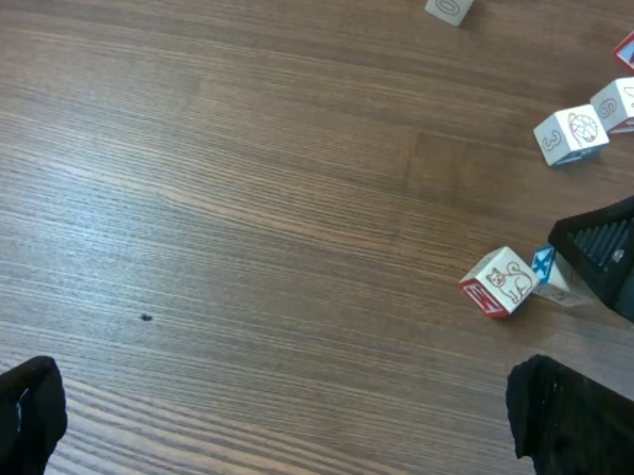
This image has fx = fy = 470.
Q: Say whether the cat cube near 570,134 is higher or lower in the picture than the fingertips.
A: higher
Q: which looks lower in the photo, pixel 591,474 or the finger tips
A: pixel 591,474
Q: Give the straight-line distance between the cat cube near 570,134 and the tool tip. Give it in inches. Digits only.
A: 11.9
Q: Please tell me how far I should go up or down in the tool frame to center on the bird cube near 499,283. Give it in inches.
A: 3.6 down
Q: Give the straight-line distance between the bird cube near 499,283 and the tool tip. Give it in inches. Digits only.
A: 8.9
